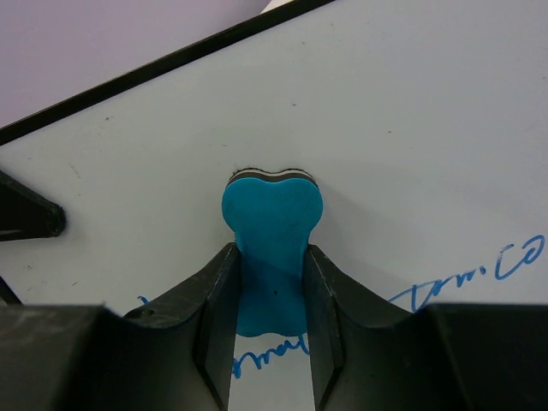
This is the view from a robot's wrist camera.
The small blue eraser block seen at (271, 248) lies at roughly 133 millimeters from the camera.
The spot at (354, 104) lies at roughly 134 millimeters from the camera.
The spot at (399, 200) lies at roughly 145 millimeters from the camera.
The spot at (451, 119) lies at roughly 138 millimeters from the camera.
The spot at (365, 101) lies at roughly 134 millimeters from the camera.
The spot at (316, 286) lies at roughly 99 millimeters from the camera.
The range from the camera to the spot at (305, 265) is 125 millimeters.
